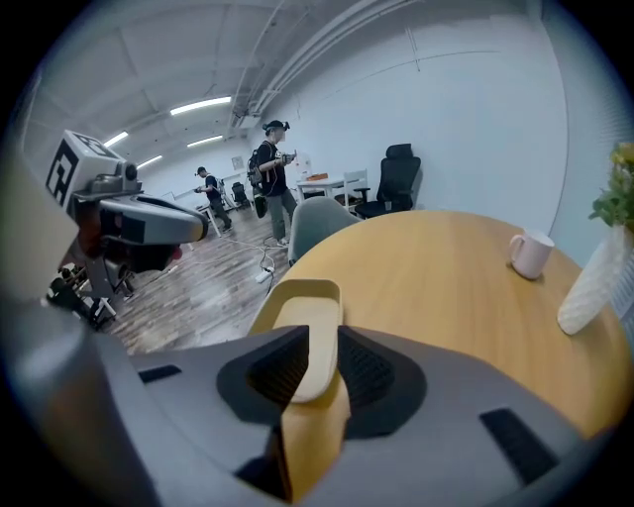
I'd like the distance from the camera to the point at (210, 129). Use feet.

12.0

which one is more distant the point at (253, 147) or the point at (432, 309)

point at (253, 147)

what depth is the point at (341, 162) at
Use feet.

8.1

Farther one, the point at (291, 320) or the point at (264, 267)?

point at (264, 267)

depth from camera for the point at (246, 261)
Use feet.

6.6

